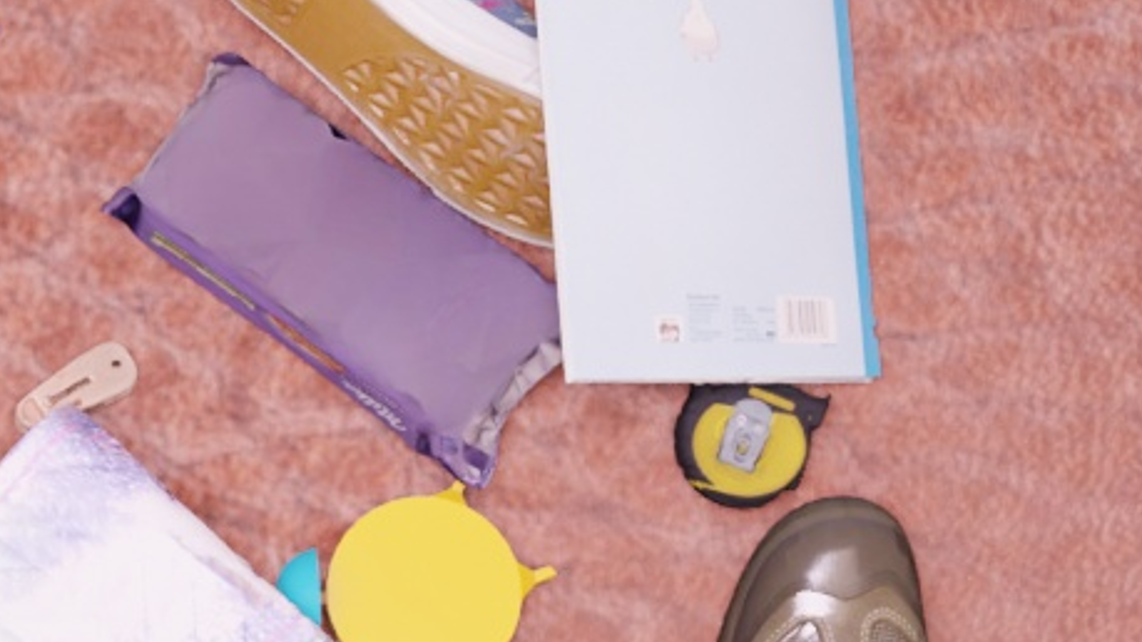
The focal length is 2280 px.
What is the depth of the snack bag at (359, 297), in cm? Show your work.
Edge pixels: (172, 128), (523, 394)
Real size ≈ 19.1 cm
Size in pixels = sqrt((523 - 172)^2 + (394 - 128)^2) = 440 px
Distance from the camera = focal length * real size / size in pixels = 2280 * 19.1 / 440 = 99.0 cm
